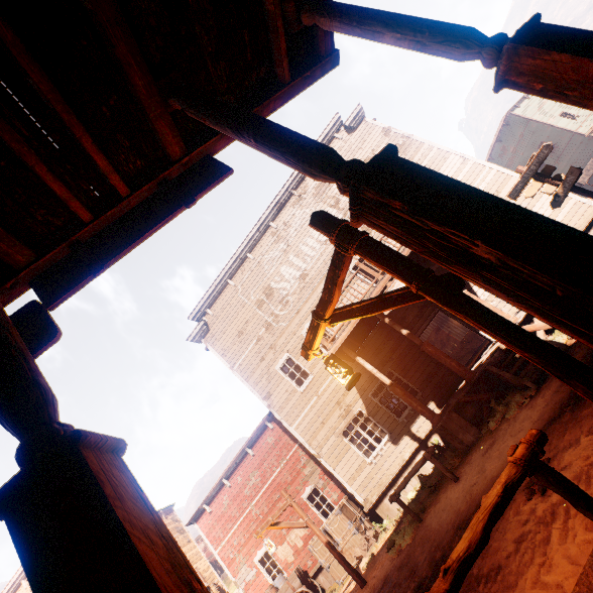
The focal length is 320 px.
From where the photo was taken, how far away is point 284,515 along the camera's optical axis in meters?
15.7

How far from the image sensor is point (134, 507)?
117cm

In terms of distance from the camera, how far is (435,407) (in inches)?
471

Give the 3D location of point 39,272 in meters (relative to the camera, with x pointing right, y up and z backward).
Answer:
(-2.14, 0.19, -2.71)

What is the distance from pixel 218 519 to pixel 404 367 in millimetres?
13070

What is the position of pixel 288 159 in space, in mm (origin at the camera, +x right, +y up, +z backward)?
(-45, 865, -2073)

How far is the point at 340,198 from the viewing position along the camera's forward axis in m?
15.8

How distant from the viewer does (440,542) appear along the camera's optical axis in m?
6.04

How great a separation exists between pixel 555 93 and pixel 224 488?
19868mm

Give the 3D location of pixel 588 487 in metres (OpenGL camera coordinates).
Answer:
(3.05, -2.00, -3.29)

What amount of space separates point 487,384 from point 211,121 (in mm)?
10034

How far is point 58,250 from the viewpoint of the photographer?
2728 millimetres

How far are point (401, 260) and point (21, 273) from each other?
3.05m

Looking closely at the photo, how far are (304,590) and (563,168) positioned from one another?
134 ft

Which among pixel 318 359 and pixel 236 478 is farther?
pixel 236 478

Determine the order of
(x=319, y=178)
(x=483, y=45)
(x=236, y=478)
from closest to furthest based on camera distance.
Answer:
(x=319, y=178) → (x=483, y=45) → (x=236, y=478)

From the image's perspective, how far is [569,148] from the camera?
30711mm

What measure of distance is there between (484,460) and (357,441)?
6.40 meters

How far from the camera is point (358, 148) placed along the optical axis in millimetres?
16173

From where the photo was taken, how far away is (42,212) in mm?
2685

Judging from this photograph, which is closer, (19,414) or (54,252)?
(19,414)

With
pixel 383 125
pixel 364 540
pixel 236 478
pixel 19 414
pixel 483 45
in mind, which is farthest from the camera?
pixel 236 478
